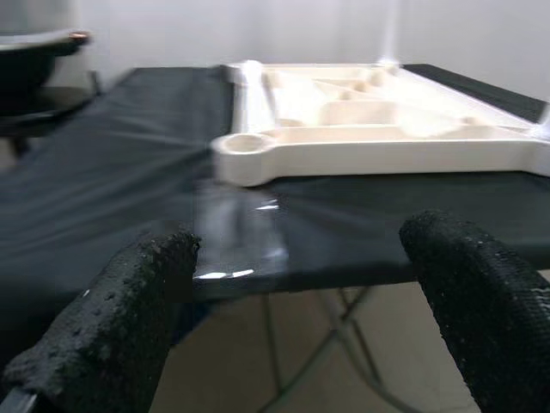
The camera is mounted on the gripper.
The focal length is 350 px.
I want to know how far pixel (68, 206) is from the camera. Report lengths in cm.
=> 26.8 centimetres
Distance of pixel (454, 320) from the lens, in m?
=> 0.079 metres
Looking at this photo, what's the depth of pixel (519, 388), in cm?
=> 6.1 centimetres
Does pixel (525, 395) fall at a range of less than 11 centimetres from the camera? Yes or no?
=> yes
